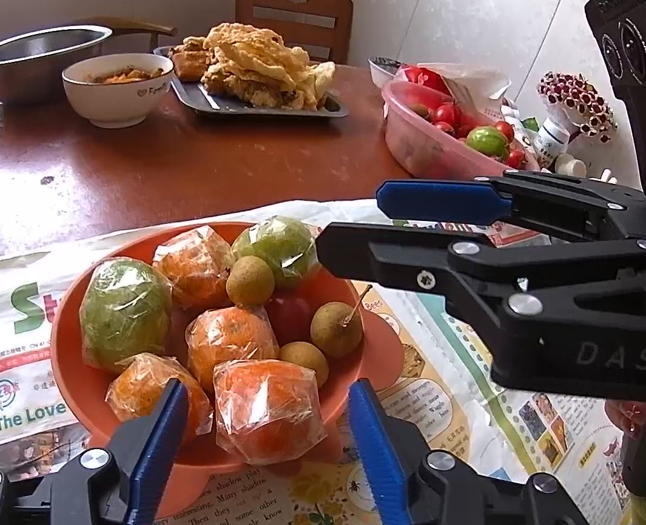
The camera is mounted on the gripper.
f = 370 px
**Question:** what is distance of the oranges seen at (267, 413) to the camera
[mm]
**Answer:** around 108 millimetres

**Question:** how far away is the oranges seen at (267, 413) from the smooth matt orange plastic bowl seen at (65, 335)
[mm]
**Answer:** around 101 millimetres

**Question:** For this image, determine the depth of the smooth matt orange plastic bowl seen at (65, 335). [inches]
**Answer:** around 5.3 inches

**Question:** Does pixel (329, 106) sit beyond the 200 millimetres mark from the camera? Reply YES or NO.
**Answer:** YES

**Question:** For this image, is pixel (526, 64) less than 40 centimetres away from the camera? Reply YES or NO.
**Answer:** NO

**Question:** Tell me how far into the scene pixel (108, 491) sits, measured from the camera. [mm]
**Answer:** around 59 millimetres

